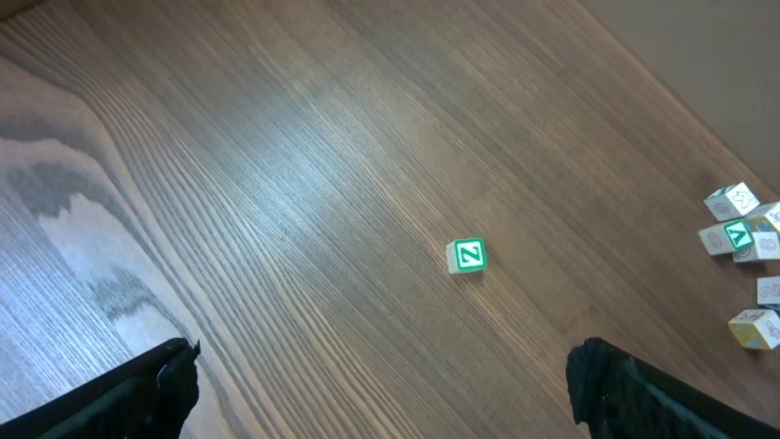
the green-faced wooden cube near x=467, y=256 span across = 1.4 inches
